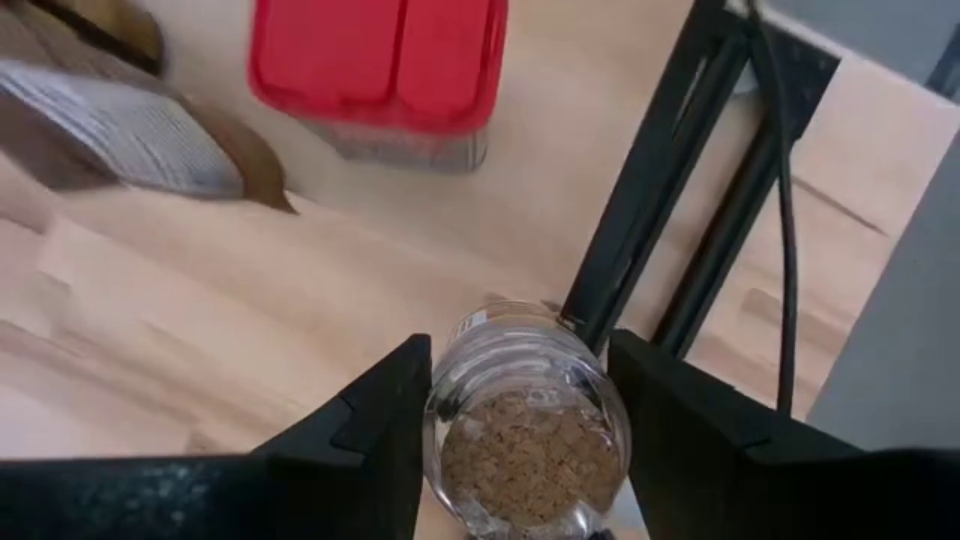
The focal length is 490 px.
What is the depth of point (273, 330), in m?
0.358
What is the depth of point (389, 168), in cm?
35.3
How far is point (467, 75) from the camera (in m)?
0.123
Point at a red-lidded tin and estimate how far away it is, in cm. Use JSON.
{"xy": [375, 66], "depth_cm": 12.3}
